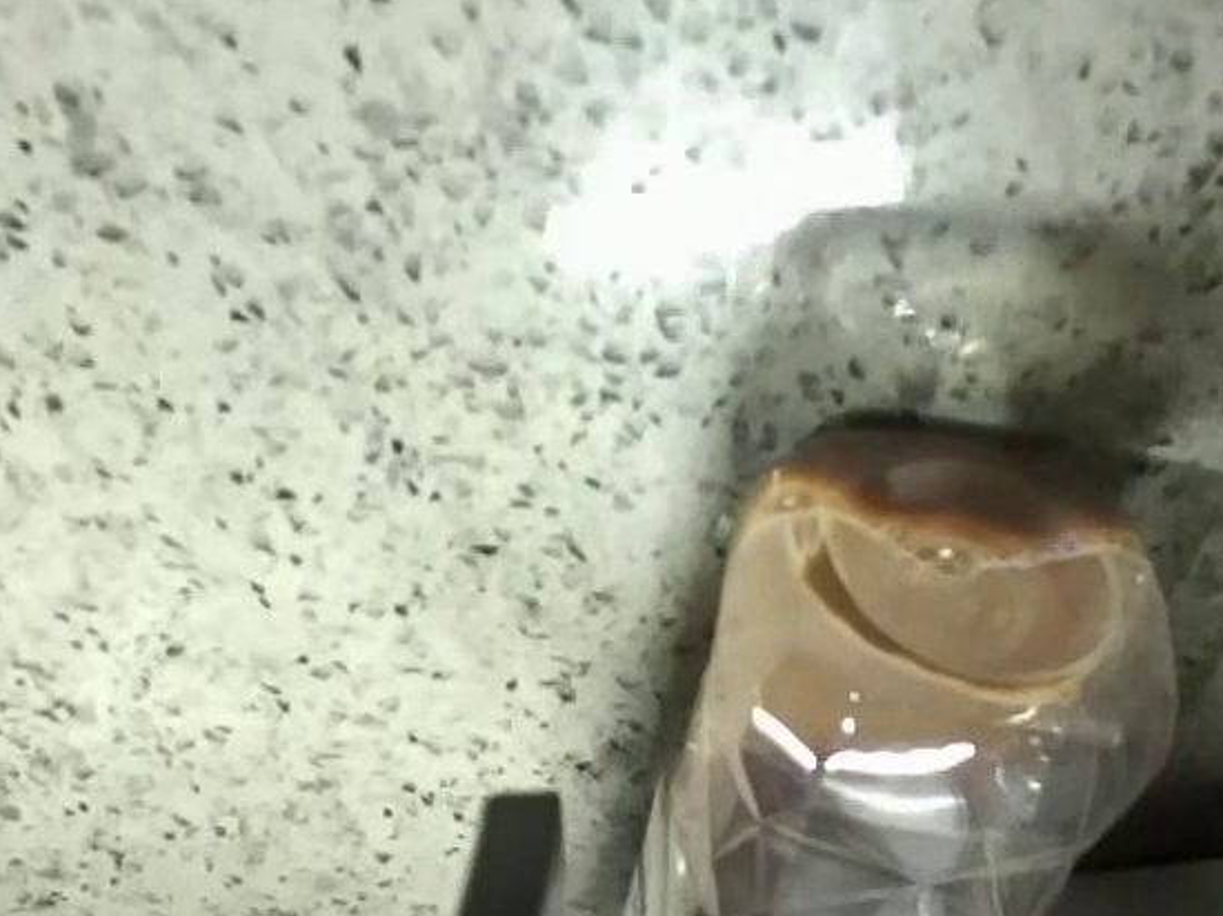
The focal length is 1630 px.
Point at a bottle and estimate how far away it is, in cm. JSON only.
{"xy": [935, 710], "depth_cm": 20.7}
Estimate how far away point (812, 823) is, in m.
0.220
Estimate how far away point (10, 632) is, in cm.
27.1
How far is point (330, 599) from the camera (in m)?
0.266
